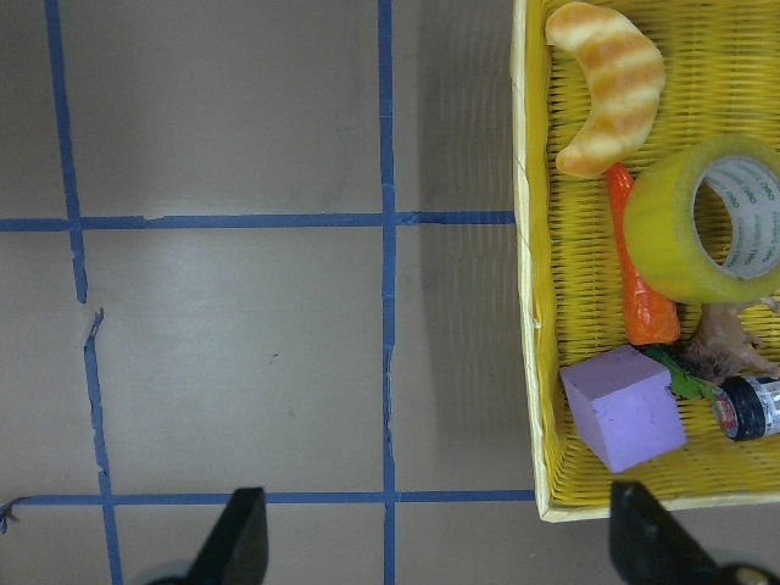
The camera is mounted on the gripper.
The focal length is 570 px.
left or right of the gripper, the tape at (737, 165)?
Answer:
right
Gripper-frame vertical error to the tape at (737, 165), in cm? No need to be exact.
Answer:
12 cm up
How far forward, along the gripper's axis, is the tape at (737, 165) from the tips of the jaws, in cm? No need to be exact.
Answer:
about 23 cm
